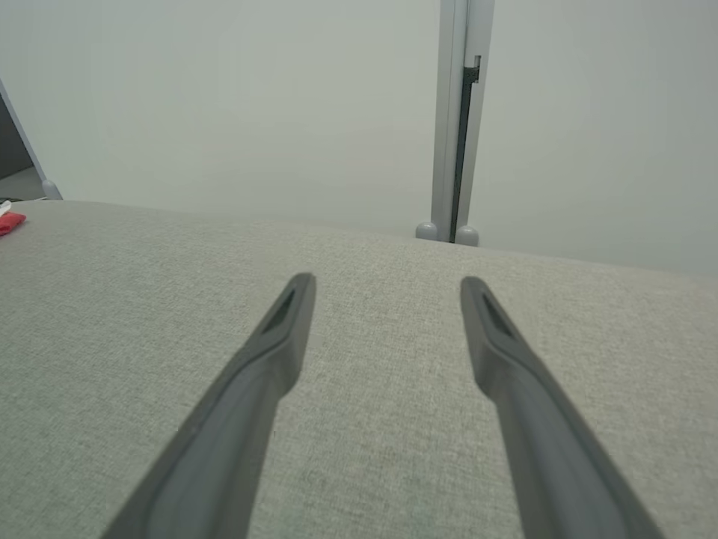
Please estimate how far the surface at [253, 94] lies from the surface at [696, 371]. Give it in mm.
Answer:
665
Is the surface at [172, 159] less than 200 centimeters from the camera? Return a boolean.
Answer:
True
